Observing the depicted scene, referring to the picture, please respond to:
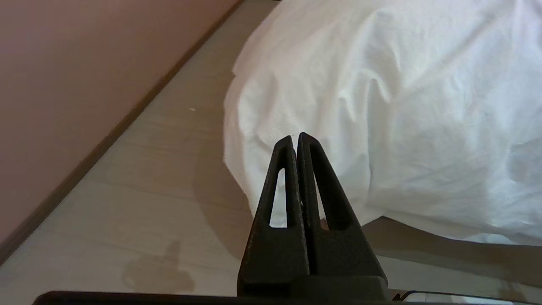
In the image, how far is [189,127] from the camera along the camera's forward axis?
110.1 centimetres

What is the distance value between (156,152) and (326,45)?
82.4cm

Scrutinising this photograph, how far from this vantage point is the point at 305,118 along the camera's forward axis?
364mm

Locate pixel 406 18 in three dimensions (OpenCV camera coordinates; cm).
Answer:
(17.1, -18.6, 36.0)

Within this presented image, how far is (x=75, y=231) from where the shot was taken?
782 millimetres

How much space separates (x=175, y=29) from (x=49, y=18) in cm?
66.7

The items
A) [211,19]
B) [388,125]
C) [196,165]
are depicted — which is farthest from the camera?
[211,19]

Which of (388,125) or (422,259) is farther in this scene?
(422,259)

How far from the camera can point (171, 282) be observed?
2.292 ft

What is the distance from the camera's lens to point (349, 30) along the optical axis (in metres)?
0.361

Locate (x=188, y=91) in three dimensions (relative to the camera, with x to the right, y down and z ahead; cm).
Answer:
(-40.6, -31.2, 126.2)

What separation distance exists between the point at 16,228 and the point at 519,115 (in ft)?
3.598

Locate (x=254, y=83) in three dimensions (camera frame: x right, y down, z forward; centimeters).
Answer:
(-3.1, -10.6, 38.8)

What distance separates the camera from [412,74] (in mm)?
346

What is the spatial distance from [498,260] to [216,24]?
183.9cm

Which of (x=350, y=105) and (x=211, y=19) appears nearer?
(x=350, y=105)

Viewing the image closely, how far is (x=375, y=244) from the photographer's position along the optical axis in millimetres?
783

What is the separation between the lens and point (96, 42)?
0.887m

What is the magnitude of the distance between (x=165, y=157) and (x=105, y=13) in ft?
1.696

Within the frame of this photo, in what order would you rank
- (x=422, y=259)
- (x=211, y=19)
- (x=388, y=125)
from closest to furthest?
(x=388, y=125) < (x=422, y=259) < (x=211, y=19)

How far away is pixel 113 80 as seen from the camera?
0.987 metres

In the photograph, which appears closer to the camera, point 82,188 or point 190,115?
point 82,188

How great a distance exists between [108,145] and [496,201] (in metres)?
1.118
